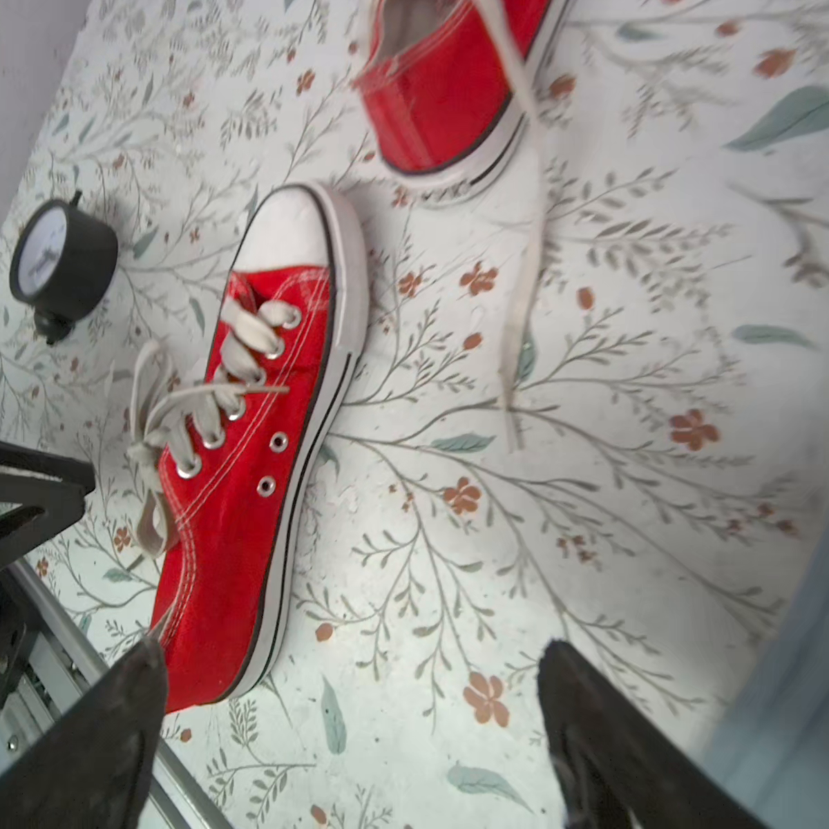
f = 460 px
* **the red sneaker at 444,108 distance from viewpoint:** 19.5 cm
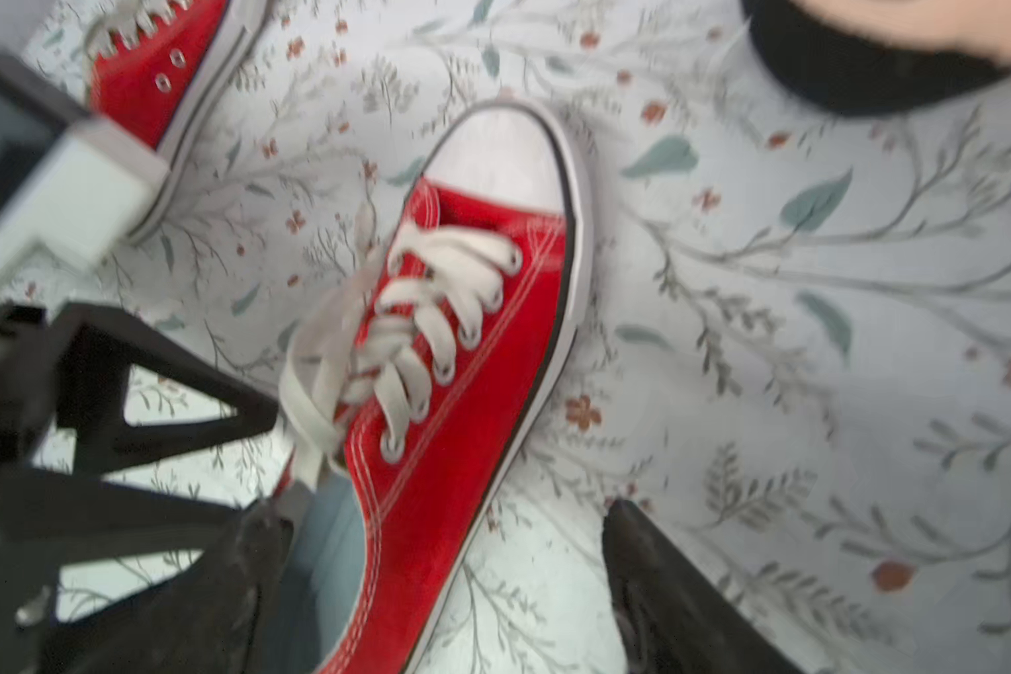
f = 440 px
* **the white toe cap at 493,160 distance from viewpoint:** 18.7 cm
